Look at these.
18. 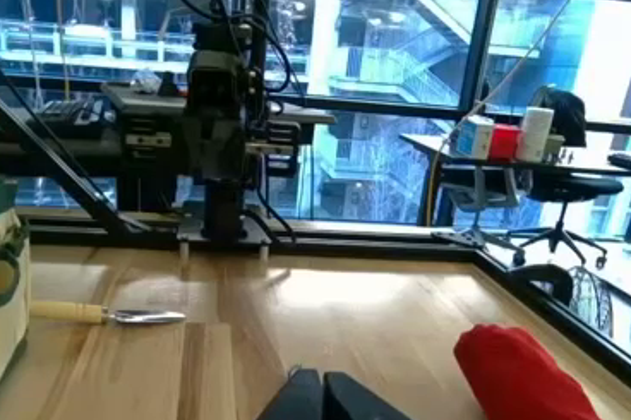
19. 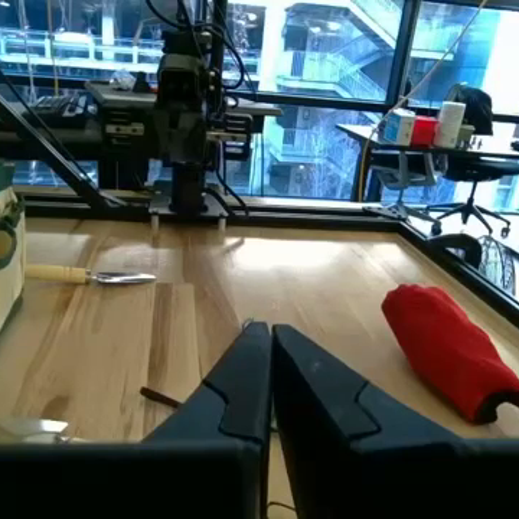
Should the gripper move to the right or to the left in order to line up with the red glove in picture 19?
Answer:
Right.
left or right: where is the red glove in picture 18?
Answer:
Right.
